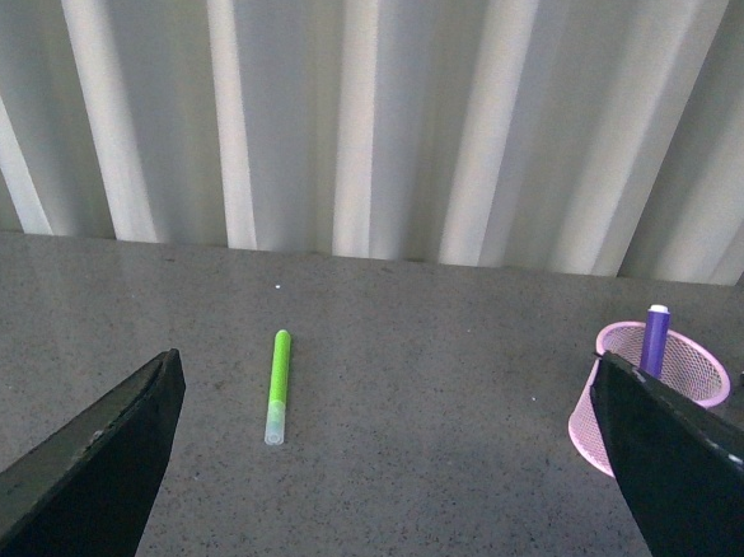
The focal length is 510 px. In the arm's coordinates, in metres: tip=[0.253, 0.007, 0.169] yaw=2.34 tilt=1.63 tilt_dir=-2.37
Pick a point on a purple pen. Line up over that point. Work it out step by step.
Purple pen: pixel (658, 322)
Going straight down, the gripper lands: below the picture
Offset right in the picture ≈ 0.251 m
Offset up in the picture ≈ 0.254 m
Picture right, in the arm's axes = (cos(yaw), sin(yaw)) = (cos(2.34), sin(2.34)) = (-0.696, 0.718)
Picture up, in the arm's axes = (-sin(yaw), cos(yaw)) = (-0.718, -0.696)
Move = offset right × picture right + offset up × picture up = 0.251 × (-0.696, 0.718) + 0.254 × (-0.718, -0.696) = (-0.357, 0.003) m
Target = tip + move = (0.253, 0.007) + (-0.357, 0.003) = (-0.104, 0.010) m
Distance to move = √((-0.357)² + 0.003²) = 0.357 m
Lined up before moving (within 0.02 m)? 0.357 ≥ 0.02, so no
